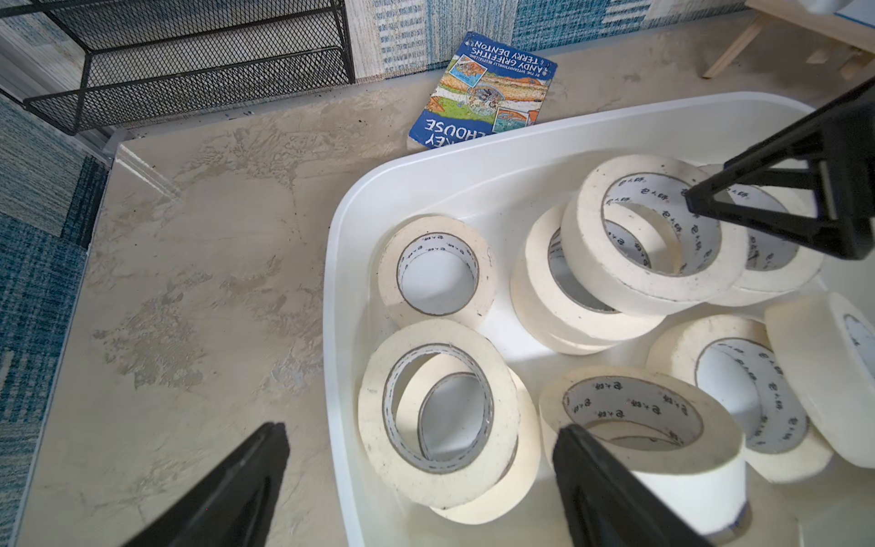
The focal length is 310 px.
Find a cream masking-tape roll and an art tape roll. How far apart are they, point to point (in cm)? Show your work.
Cream masking-tape roll: at (442, 485), depth ≈ 19.8 cm
Art tape roll: at (758, 392), depth ≈ 27.0 cm
Offset in the image plane ≈ 28.4 cm
Depth offset = 27.0 - 19.8 = 7.2 cm
Straight-line distance = √(offset in the image plane² + depth offset²) = √(28.4² + 7.2²) = 29.3 cm
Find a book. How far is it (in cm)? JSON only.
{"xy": [487, 97], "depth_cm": 38.1}
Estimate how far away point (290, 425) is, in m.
0.286
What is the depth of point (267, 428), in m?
0.092
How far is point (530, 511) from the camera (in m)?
0.249
